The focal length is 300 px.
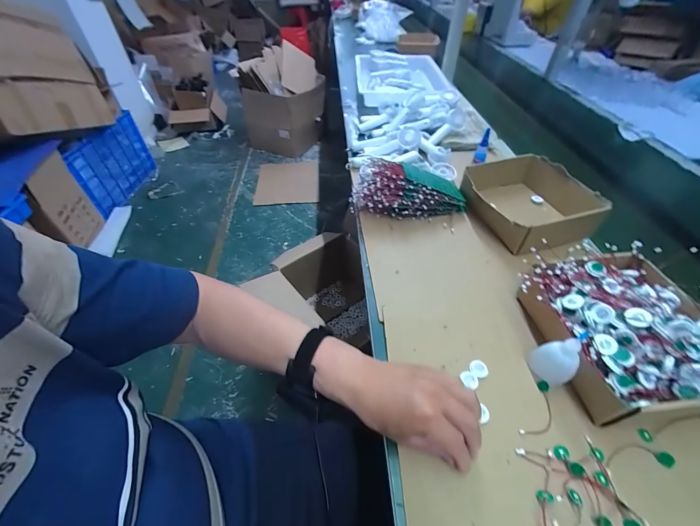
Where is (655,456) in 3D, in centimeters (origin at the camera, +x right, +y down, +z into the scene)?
(34.6, 21.8, 34.4)

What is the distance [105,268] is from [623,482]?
0.584m

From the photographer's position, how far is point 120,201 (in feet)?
6.034

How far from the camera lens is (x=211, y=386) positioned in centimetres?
111.8

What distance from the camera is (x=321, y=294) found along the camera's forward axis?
4.536 ft

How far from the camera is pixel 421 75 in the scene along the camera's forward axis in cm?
120.8

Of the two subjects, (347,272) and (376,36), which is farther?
(376,36)

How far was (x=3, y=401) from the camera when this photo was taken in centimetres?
20.7

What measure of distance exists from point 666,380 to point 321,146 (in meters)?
2.502

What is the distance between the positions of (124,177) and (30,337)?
6.900ft

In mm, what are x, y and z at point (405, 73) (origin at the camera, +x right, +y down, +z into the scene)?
(213, -725, 1168)

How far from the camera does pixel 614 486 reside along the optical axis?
1.051ft

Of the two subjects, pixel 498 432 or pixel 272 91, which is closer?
pixel 498 432

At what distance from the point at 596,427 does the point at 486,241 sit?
1.058 ft

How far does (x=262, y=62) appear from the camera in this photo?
6.834 feet

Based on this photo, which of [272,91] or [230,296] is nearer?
[230,296]

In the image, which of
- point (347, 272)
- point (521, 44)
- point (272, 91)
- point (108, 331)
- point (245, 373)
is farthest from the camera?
point (272, 91)

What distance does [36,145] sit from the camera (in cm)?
128.1

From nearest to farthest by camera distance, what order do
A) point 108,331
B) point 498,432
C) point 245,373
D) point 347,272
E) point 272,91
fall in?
point 108,331 < point 498,432 < point 245,373 < point 347,272 < point 272,91

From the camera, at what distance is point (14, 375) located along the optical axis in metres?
0.214

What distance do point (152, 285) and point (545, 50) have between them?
86.95 inches

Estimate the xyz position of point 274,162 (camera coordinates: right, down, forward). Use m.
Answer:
(-0.560, -0.740, 2.247)

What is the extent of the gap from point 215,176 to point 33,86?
909 mm
